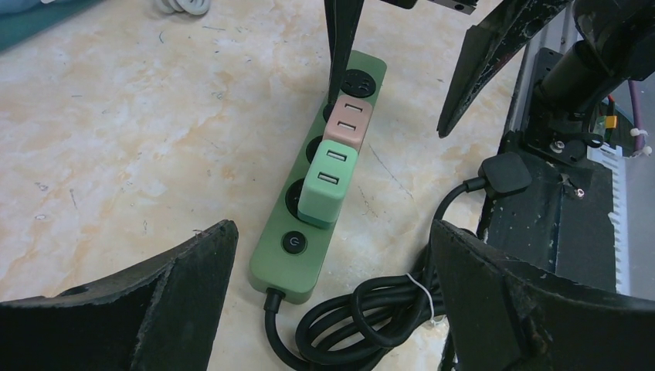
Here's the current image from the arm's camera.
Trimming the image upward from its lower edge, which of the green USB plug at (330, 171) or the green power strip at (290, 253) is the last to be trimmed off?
the green USB plug
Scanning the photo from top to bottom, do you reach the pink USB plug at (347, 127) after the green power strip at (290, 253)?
no
